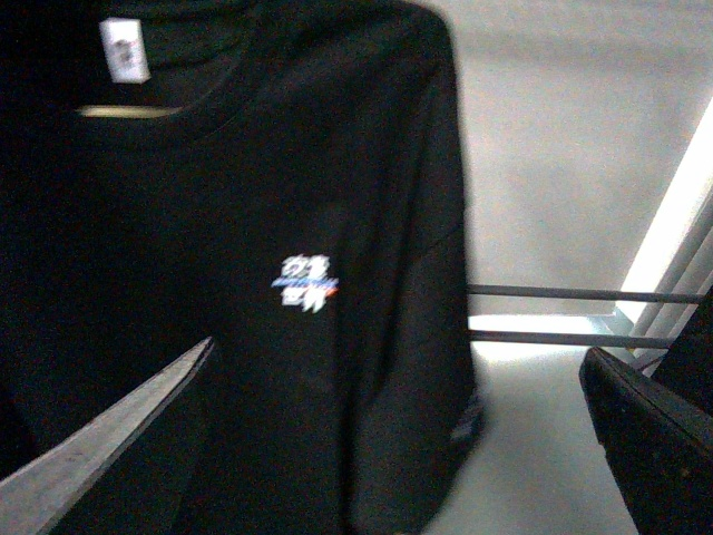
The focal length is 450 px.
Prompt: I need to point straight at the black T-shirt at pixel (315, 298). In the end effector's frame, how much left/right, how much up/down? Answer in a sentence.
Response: Go 1.5 inches left and 4.0 inches down.

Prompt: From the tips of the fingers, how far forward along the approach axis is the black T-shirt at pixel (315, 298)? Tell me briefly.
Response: About 7.1 inches.

